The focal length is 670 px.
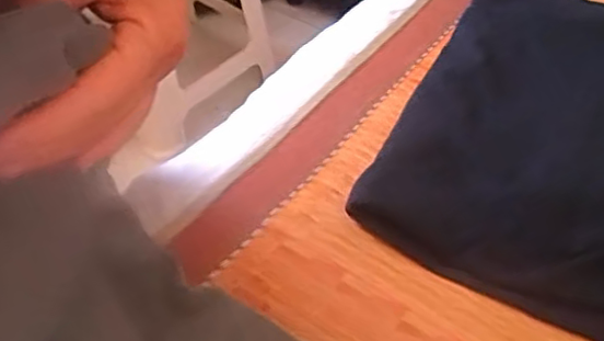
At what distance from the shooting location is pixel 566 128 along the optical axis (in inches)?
19.72

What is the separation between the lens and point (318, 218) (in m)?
0.49

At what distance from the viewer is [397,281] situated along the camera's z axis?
0.45 meters

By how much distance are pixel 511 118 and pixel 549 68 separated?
72mm

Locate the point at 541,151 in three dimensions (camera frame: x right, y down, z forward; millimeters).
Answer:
(185, -14, 494)

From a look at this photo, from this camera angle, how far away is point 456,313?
1.432ft

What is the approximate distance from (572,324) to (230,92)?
89.9 cm

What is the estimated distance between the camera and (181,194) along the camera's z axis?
51.1 cm

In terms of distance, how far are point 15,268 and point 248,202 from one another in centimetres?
18.5

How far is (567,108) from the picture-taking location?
0.52 m

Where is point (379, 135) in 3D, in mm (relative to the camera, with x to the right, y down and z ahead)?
(64, -29, 535)

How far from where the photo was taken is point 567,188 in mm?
471

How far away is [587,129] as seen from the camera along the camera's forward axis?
1.639 feet

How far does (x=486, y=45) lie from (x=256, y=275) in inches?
11.03

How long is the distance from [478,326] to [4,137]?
29.4 centimetres

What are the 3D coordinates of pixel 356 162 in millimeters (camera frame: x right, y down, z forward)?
(45, -7, 522)

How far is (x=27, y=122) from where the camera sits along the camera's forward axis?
0.28 m
